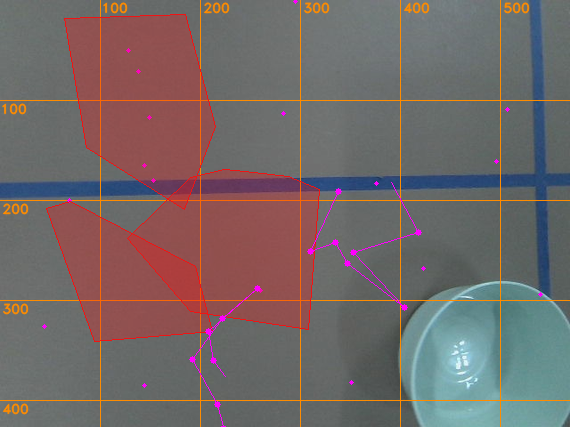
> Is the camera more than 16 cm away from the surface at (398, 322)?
Yes
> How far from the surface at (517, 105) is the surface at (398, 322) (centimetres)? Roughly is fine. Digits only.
21
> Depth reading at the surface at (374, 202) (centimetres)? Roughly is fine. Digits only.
33
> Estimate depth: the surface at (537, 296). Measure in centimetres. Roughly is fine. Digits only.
30
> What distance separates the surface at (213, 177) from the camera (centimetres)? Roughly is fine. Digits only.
31
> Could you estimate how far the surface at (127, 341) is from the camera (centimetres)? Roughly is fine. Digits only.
30
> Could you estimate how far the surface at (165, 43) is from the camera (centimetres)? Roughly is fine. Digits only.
31
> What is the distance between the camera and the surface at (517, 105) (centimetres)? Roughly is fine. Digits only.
35
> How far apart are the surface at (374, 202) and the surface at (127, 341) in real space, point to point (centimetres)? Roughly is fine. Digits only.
21
